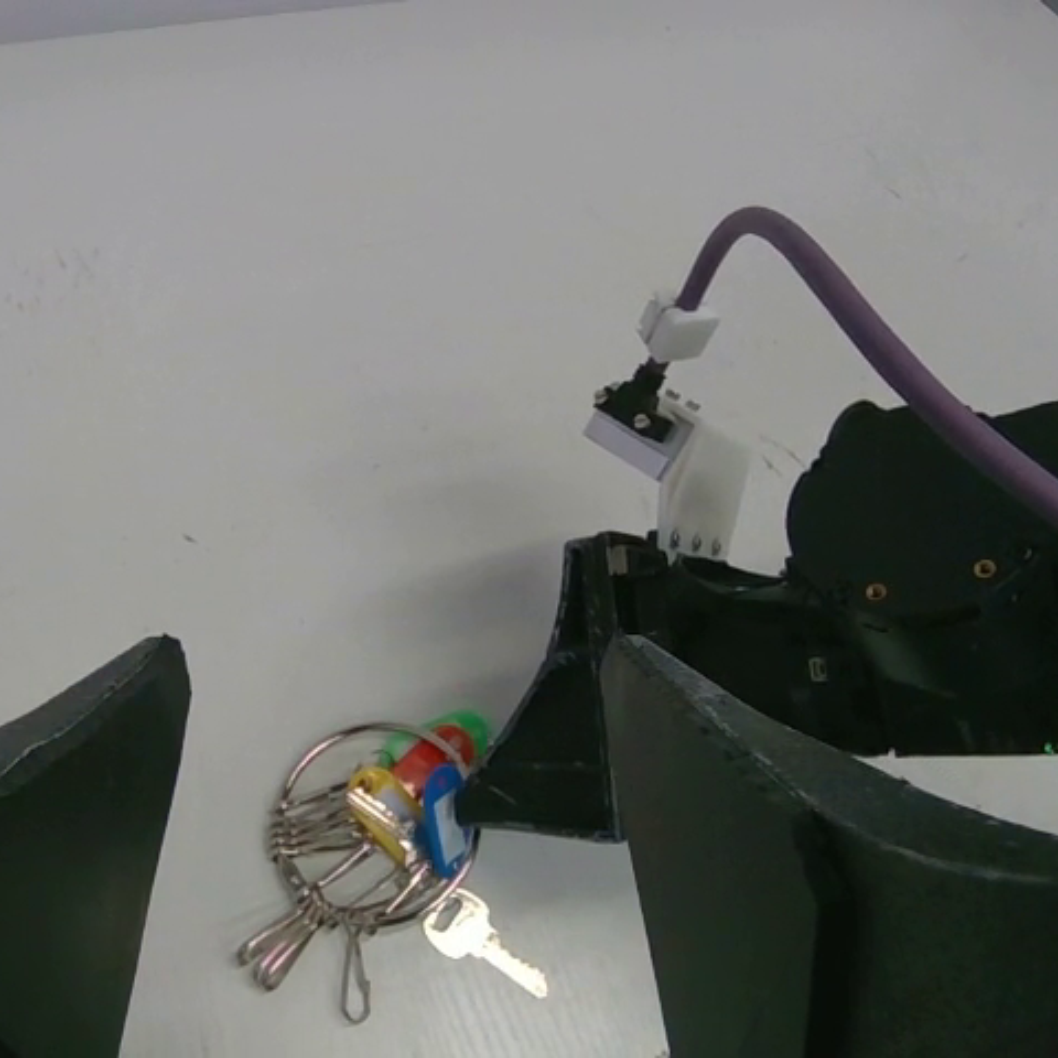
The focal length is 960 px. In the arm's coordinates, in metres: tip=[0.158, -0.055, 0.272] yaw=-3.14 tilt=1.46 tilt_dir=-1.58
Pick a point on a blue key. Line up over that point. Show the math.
Blue key: pixel (448, 838)
Where the gripper would land: (355, 955)
Gap right in the image ≈ 0.036 m
Gap up in the image ≈ 0.044 m
Image right, in the arm's axes = (cos(yaw), sin(yaw)) = (cos(-3.14), sin(-3.14)) = (-1.000, -0.002)
Image up, in the arm's axes = (-sin(yaw), cos(yaw)) = (0.002, -1.000)
Move = gap right * image right + gap up * image up = 0.036 * (-1.000, -0.002) + 0.044 * (0.002, -1.000) = (-0.036, -0.044) m
Goal = tip + move = (0.158, -0.055) + (-0.036, -0.044) = (0.122, -0.099) m
Length of the move = sqrt((-0.036)^2 + (-0.044)^2) = 0.057 m
Lined up to begin with (within 0.02 m)? 0.057 >= 0.02, so no
